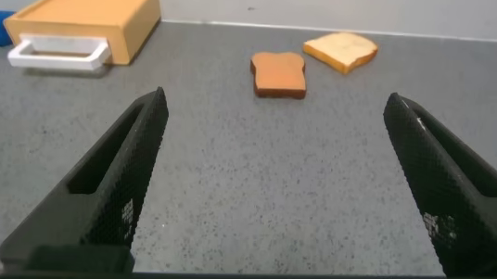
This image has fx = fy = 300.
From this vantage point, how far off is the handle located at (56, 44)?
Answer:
51.2 centimetres.
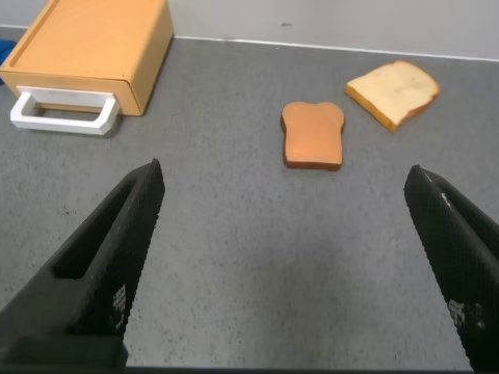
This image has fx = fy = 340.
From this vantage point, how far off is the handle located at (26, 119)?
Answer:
48.1 centimetres.
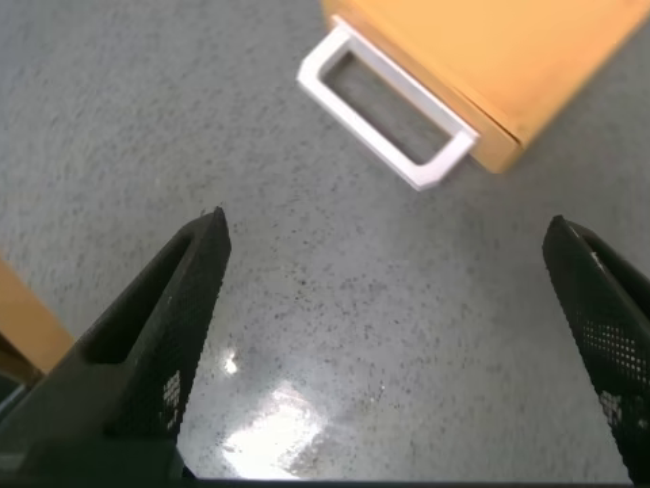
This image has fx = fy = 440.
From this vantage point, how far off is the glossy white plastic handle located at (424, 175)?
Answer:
33.4 centimetres.
